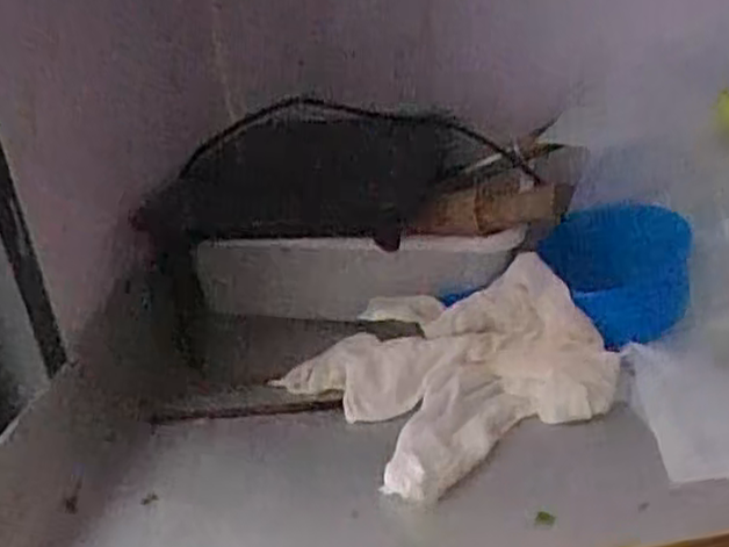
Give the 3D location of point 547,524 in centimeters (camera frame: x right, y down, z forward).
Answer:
(15.0, 20.5, 69.6)

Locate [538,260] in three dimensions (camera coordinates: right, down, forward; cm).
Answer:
(18.1, -1.3, 88.8)

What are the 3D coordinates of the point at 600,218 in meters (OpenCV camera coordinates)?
(0.252, -0.058, 0.903)

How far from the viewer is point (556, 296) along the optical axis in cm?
87.5

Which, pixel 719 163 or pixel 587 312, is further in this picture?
pixel 719 163

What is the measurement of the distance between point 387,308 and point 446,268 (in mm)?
75

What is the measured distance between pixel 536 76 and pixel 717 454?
54.3 cm

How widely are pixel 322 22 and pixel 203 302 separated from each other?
1.292 feet

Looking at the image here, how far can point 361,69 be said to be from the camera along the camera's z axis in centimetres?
96.7

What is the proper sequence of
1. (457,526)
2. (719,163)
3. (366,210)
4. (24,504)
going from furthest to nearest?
1. (719,163)
2. (366,210)
3. (24,504)
4. (457,526)

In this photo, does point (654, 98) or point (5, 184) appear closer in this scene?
point (5, 184)

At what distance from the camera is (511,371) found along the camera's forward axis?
840 mm

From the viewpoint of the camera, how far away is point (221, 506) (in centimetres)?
76.6

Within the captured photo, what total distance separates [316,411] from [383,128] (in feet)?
1.476

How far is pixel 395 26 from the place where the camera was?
33.29 inches

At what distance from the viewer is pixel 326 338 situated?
1053 millimetres

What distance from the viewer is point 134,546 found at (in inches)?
28.57

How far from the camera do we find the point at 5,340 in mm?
789

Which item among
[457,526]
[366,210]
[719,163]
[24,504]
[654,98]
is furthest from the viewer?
[654,98]

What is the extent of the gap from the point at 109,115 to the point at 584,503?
56.0 cm

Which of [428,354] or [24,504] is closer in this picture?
[24,504]

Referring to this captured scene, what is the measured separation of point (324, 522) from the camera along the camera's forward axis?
729 millimetres

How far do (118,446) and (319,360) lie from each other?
0.690 ft
